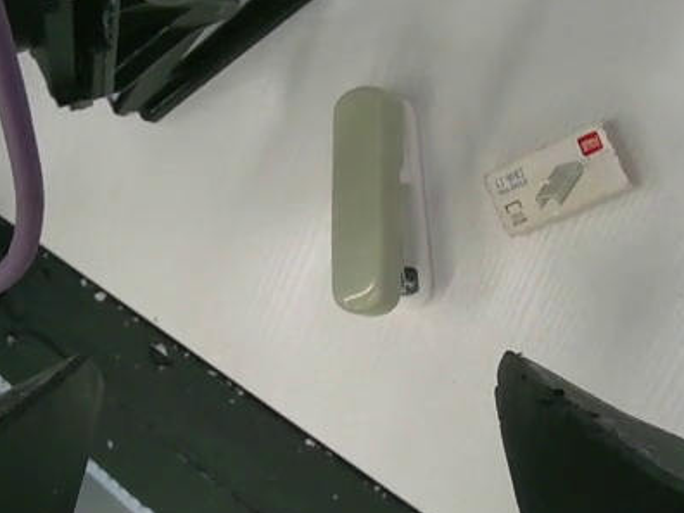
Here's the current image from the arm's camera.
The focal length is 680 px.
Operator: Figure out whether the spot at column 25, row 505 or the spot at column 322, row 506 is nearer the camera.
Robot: spot at column 25, row 505
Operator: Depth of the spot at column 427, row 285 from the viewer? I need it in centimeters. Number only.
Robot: 33.8
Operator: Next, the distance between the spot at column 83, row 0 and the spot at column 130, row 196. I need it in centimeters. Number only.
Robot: 20.1
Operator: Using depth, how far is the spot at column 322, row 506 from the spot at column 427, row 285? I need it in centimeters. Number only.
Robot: 14.4
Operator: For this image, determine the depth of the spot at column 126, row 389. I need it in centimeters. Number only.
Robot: 44.8
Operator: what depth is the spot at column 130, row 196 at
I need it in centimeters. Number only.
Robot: 43.9
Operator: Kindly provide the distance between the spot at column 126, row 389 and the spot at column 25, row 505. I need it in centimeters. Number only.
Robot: 35.7
